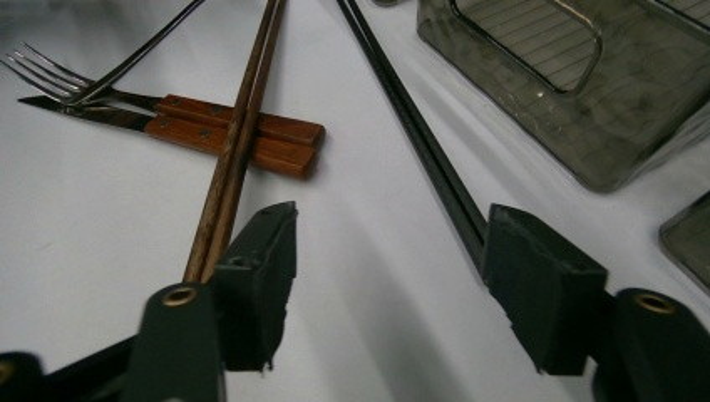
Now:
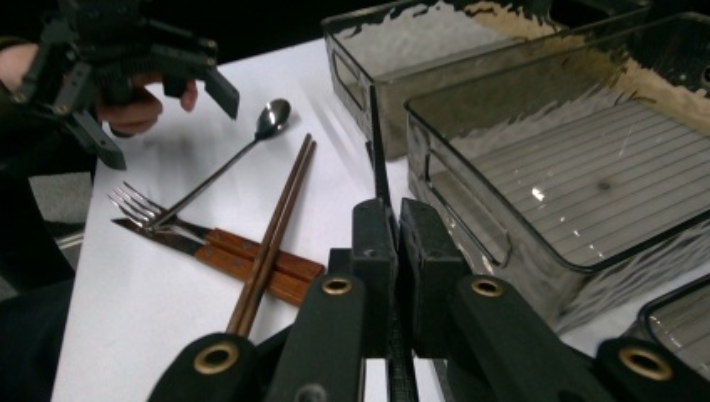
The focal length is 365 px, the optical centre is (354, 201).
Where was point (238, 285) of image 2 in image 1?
[211, 160]
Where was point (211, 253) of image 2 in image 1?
[168, 125]
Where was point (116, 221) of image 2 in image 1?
[26, 101]
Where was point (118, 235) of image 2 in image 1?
[32, 118]
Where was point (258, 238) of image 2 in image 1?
[230, 102]
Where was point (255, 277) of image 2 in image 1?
[233, 143]
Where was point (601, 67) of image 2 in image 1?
out of view
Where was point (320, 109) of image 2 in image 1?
out of view
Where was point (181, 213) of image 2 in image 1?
[118, 84]
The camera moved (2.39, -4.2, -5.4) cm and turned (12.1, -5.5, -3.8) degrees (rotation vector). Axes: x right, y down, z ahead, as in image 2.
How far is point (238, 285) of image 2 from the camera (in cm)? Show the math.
Match in image 1: (211, 160)
Lens distortion: small
Without the rotation = (211, 160) rotated by (-12.1, 5.5, 3.8) degrees = (251, 230)
Shift in y = 230 − 285 = -55 px
Pixels from centre = 230 − 201 = 29 px
Depth = (focal length × move down − pixels from centre × move ahead) / shift = (365 × (-4.2) − 29 × (-5.4)) / (-55) = (-1533 − (-156.6)) / (-55) = -1376.4 / (-55) = 25.0 cm
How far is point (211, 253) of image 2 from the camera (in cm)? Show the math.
Match in image 1: (168, 125)
Lens distortion: small
Without the rotation = (168, 125) rotated by (-12.1, 5.5, 3.8) degrees = (217, 194)
Shift in y = 194 − 253 = -59 px
Pixels from centre = 194 − 201 = -7 px
Depth = (focal length × move down − pixels from centre × move ahead) / shift = (365 × (-4.2) − (-7) × (-5.4)) / (-59) = (-1533 − 37.8) / (-59) = -1570.8 / (-59) = 26.6 cm
